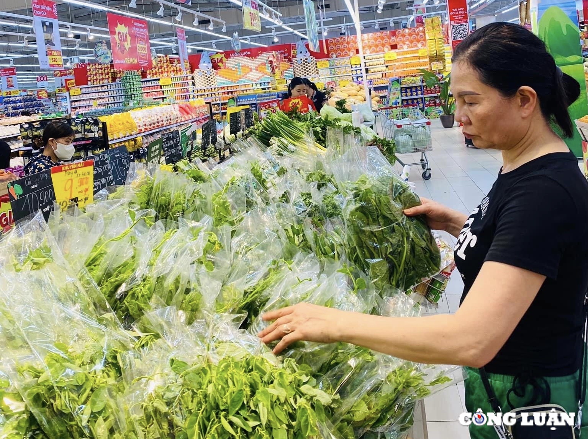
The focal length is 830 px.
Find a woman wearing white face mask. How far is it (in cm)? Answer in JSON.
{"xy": [53, 148], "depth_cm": 458.6}
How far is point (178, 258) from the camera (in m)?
2.669
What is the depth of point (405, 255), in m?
2.805
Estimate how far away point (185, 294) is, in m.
2.635
